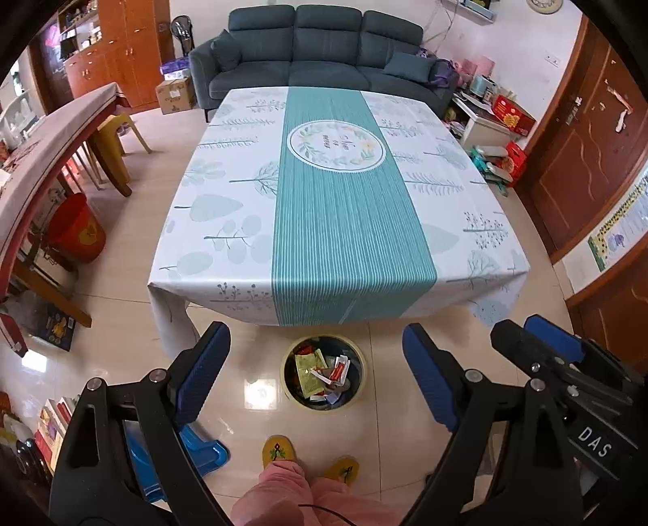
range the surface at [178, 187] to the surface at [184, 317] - 24 centimetres
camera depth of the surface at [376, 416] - 77 centimetres
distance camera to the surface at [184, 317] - 40 centimetres
